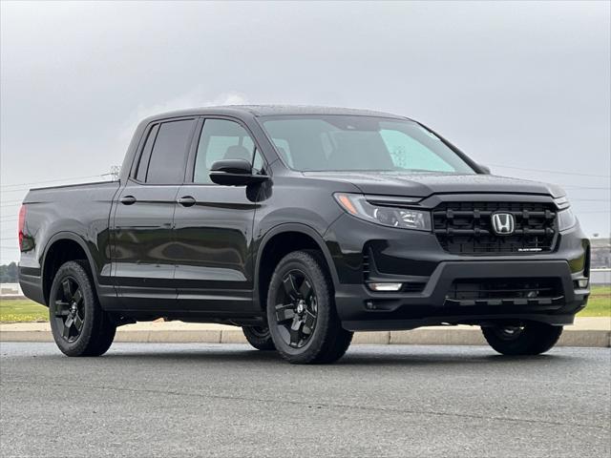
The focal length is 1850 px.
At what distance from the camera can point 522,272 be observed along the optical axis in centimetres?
1325

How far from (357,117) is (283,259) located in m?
2.19

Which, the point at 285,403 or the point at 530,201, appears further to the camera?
the point at 530,201

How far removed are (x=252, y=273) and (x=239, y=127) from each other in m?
1.54

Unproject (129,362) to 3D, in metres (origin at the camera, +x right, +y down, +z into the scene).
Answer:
(-1.47, 1.11, 15.43)

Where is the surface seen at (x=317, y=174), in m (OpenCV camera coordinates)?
(0.09, -0.41, 13.80)

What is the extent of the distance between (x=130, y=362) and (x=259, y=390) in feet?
12.9

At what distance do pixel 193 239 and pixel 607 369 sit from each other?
3468 mm

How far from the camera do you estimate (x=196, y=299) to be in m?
14.8

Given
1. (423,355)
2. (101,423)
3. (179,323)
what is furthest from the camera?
(179,323)

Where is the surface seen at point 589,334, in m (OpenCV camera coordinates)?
(2.71, 1.01, 17.67)

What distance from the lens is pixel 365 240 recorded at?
12.9 metres

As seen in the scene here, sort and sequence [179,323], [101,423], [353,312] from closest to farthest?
[101,423] → [353,312] → [179,323]

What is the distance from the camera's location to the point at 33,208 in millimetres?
17398

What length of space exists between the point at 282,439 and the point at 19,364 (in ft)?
21.5

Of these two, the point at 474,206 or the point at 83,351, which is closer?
the point at 474,206

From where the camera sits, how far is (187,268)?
48.6 ft

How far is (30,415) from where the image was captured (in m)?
10.6

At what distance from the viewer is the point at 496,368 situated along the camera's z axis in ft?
44.0

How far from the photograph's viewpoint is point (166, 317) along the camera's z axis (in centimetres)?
1559

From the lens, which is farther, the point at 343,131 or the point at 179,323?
the point at 179,323

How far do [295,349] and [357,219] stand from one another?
1.25 metres

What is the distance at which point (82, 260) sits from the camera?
16.6 metres
